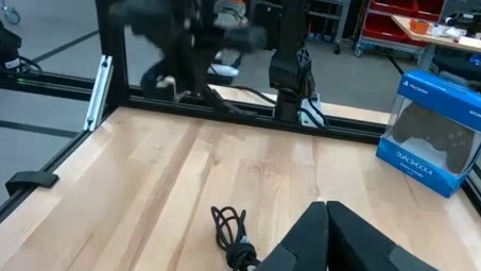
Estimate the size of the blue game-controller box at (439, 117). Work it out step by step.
True size ~ 19.1 cm
Opposite edges: (409, 174), (458, 84)
Size in pixels = sqrt((458 - 409)**2 + (174 - 84)**2) = 102 px
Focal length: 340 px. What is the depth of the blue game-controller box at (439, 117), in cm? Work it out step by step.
Distance = focal length * true size / size in pixels = 340 * 19.1 / 102 = 63.7 cm
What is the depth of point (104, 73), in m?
0.66
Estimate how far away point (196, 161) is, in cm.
61.0
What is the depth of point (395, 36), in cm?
421.2
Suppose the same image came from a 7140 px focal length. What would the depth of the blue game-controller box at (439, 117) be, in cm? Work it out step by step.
Distance = focal length * true size / size in pixels = 7140 * 19.1 / 102 = 1337.0 cm
